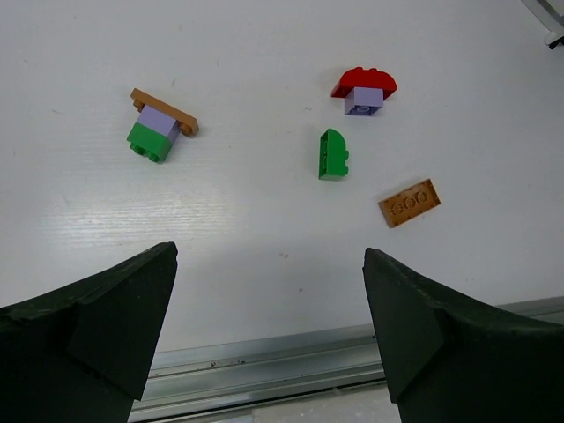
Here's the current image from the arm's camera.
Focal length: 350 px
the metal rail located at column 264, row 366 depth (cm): 36
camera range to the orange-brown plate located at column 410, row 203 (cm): 38
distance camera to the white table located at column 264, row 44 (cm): 37
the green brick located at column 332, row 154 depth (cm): 35
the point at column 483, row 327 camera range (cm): 6
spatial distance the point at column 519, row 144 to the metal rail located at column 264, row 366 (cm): 40
